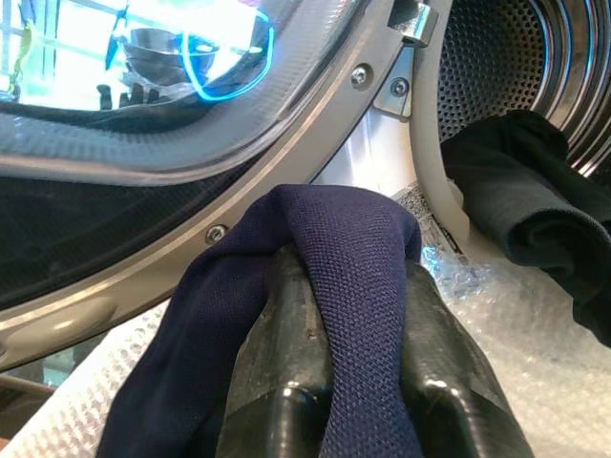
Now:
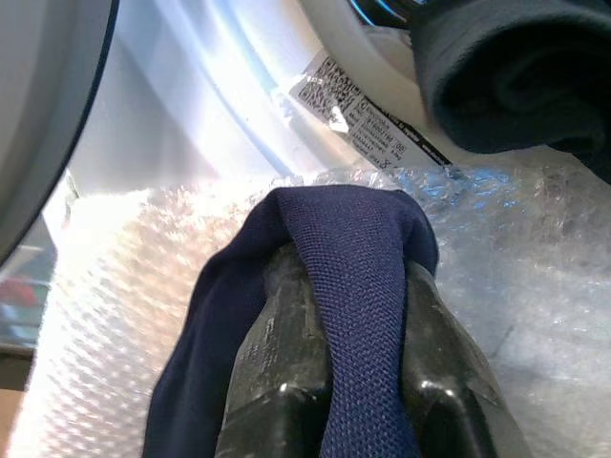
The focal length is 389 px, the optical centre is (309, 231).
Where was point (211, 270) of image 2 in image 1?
on the gripper
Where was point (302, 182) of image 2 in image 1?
hidden
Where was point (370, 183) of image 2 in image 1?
[443, 260]
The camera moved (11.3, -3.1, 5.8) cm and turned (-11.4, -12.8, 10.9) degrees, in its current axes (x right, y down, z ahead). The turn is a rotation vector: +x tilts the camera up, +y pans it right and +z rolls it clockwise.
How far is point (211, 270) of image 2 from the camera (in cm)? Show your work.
In image 1: it moves with the camera, so can't triangulate
Depth ≈ 12.5 cm
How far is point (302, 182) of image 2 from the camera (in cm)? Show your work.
In image 1: hidden, so can't triangulate
Depth ≈ 17.0 cm
